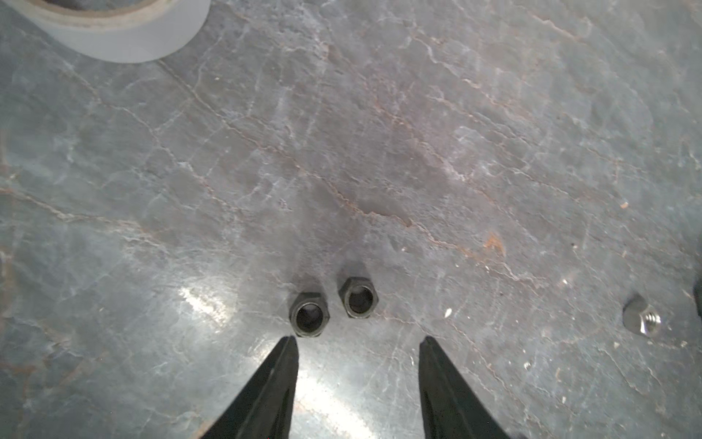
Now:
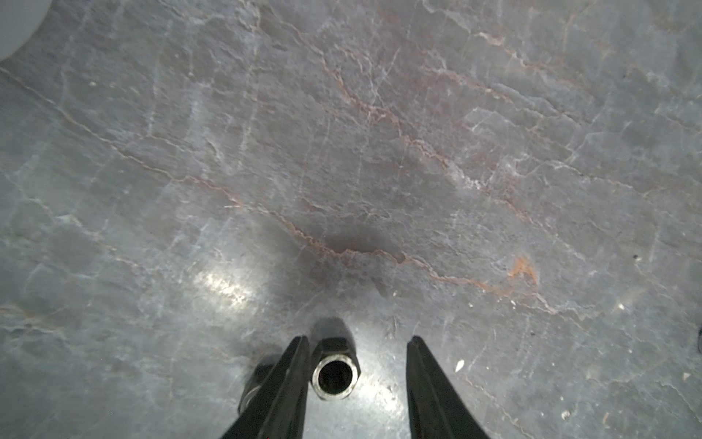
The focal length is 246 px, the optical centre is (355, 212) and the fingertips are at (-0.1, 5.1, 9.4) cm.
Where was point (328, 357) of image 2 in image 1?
[357, 284]
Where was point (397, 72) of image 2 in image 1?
[412, 96]
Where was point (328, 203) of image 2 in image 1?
[361, 177]
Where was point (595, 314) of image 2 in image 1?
[546, 284]
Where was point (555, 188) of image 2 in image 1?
[515, 187]
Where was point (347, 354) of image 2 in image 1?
[369, 285]
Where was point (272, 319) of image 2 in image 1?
[315, 257]
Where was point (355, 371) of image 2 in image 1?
[375, 298]
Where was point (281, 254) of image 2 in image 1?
[326, 209]
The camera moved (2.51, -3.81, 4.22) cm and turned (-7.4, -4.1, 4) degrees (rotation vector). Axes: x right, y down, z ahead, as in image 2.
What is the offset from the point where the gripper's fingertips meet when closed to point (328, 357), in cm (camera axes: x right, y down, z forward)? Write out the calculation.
In image 1: (357, 284)
Lens distortion: small
Without the rotation = (357, 284) rotated by (7.4, 4.1, -4) degrees = (378, 250)
Disparity in y = 250 - 357 = -107 px
Pixels from centre = 250 - 212 = 38 px
Depth = (focal length * move down - pixels from centre * move ahead) / disparity = (246 * (-3.81) - 38 * 4.22) / (-107) = (-937.26 - 160.36) / (-107) = -1097.62 / (-107) = 10.3 cm
Right of the camera: about -1.1 cm
Down from the camera: about 5.7 cm
Offset = (right, down, depth) - fingertips = (-1.1, 5.7, 10.3) - (-0.1, 5.1, 9.4) = (-1.0, 0.6, 0.9) cm
Is that point where the fingertips would close? maybe
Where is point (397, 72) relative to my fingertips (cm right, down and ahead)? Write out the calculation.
In image 1: (412, 96)
Lens distortion: small
Without the rotation = (412, 96) rotated by (7.4, 4.1, -4) degrees = (426, 47)
Disparity in x = 426 - 397 = 29 px
Pixels from centre = 426 - 355 = 71 px
Depth = (focal length * move right - pixels from centre * move ahead) / disparity = (246 * 2.51 - 71 * 4.22) / 29 = (617.46 - 299.62) / 29 = 317.84 / 29 = 11.0 cm
Right of the camera: about 1.9 cm
Down from the camera: about -5.9 cm
Offset = (right, down, depth) - fingertips = (1.9, -5.9, 11.0) - (-0.1, 5.1, 9.4) = (2.0, -11.0, 1.6) cm
Is that point where the fingertips would close? no
